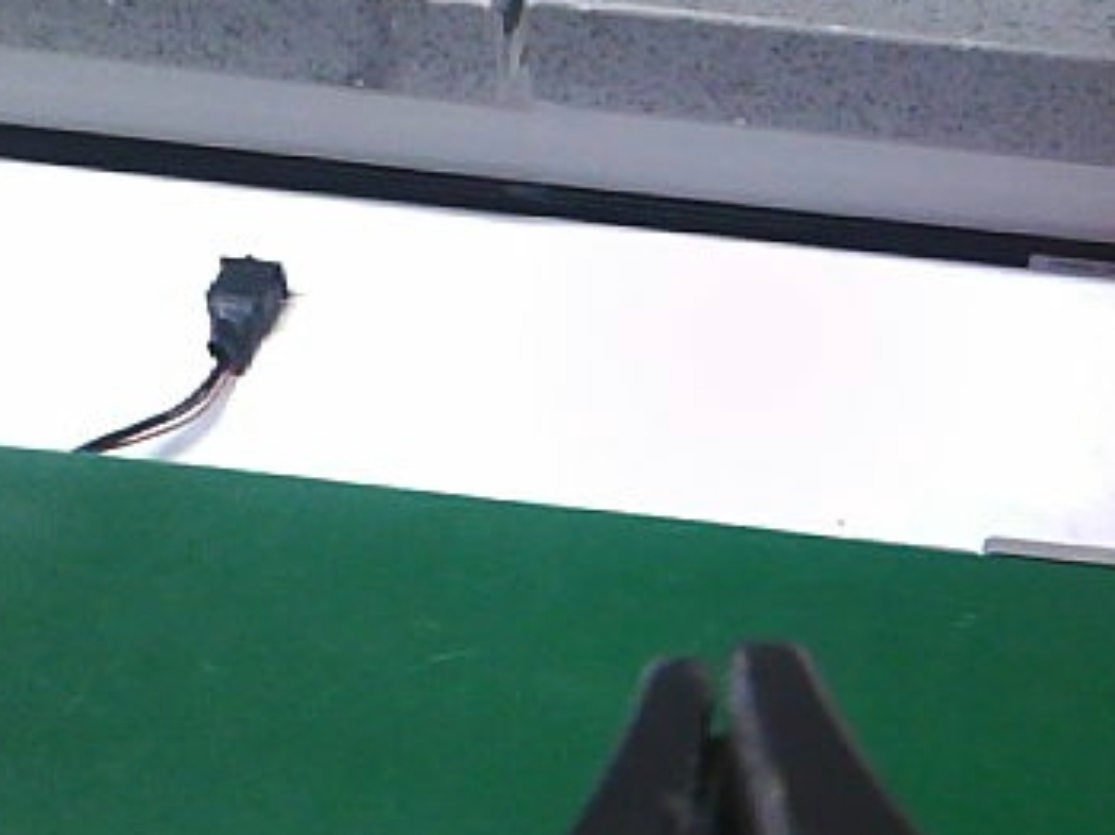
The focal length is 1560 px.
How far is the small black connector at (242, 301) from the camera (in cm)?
50.0
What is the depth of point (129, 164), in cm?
55.1
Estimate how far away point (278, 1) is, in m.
0.48
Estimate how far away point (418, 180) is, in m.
0.55
